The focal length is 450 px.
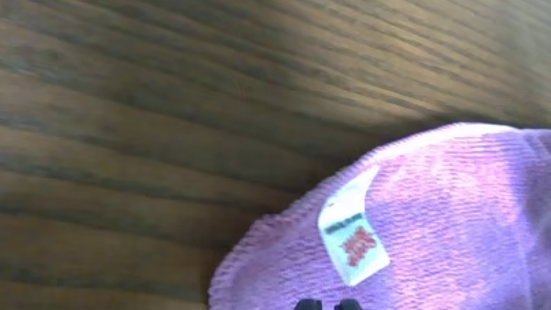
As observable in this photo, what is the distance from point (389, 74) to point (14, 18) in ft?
0.386

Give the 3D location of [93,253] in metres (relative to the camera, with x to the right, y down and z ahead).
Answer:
(-0.045, 0.024, 0.115)

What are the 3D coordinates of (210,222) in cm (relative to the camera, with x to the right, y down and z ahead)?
(-1.8, 1.9, 12.9)

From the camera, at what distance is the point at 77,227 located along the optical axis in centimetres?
11.4

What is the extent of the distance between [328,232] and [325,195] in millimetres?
11

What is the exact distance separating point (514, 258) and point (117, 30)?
0.564 ft

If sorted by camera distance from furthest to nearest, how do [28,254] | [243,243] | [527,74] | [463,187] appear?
[527,74] → [463,187] → [243,243] → [28,254]

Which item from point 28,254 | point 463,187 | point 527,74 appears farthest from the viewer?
point 527,74

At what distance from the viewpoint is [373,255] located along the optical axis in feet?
0.470

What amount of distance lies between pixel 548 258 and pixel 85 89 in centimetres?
19.8

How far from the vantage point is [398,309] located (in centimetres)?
14.8

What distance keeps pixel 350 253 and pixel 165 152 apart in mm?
64

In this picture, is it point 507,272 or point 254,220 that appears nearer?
point 254,220

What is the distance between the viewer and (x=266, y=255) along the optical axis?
0.426ft

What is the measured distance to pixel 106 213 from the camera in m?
0.117

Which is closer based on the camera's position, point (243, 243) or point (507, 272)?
point (243, 243)

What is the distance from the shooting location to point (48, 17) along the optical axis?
116 millimetres

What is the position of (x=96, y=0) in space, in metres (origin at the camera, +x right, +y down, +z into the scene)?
(-0.046, -0.040, 0.121)

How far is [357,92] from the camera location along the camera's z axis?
158 mm

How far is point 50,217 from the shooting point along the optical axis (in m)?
0.112

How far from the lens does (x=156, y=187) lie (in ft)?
0.405

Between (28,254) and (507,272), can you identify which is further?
(507,272)

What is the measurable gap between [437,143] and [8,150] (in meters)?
0.134
